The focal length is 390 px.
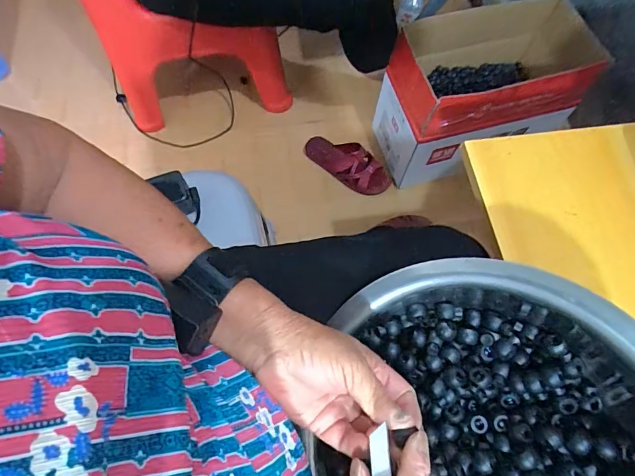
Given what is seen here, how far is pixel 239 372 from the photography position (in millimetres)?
277

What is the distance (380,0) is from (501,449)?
827 mm

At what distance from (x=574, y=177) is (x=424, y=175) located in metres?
0.466

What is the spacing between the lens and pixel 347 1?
818mm

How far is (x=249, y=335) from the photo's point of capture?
11.15 inches

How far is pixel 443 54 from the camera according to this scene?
2.916ft

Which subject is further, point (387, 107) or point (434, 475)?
point (387, 107)

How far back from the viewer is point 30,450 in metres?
0.133

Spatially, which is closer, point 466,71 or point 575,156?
point 575,156

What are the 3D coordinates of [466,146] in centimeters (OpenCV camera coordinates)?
(16.7, -10.3, 43.4)

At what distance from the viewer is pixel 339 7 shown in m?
0.836

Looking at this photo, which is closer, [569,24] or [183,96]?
[569,24]

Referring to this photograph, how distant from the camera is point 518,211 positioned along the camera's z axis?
41.0cm

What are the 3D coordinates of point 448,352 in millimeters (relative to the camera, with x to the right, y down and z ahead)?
(112, 99, 334)

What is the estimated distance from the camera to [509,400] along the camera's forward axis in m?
0.322

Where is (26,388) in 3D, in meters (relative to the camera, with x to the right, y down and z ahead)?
(-0.104, 0.054, 0.139)

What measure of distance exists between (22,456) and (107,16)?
93.5 centimetres

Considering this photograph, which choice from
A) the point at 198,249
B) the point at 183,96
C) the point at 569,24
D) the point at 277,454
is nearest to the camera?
the point at 277,454

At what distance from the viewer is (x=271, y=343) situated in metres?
0.281

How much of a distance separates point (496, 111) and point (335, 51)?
57.6 cm

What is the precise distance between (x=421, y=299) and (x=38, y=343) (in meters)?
0.277

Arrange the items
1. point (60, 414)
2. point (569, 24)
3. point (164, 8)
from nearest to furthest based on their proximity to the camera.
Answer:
point (60, 414), point (164, 8), point (569, 24)
